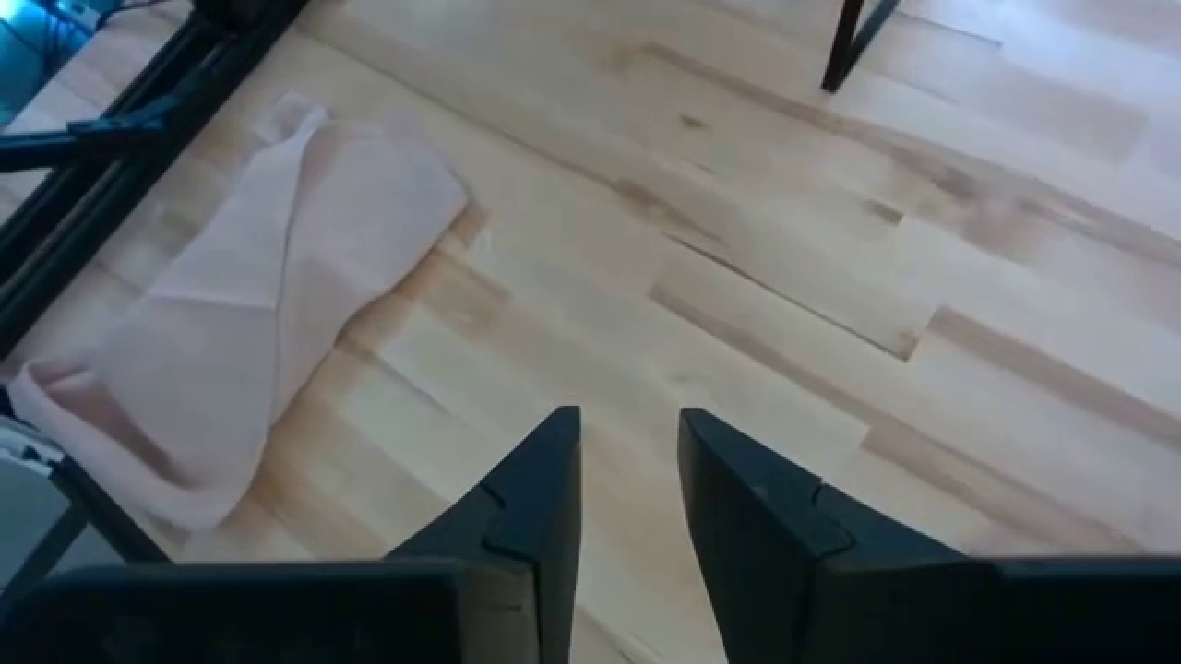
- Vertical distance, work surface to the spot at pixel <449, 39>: 0 inches
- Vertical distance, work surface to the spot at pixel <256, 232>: 3 inches
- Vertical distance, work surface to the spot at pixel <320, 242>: 2 inches
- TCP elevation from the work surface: 10 inches
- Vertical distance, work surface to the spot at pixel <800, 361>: 0 inches
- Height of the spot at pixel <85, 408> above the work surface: 2 inches
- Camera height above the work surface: 15 inches
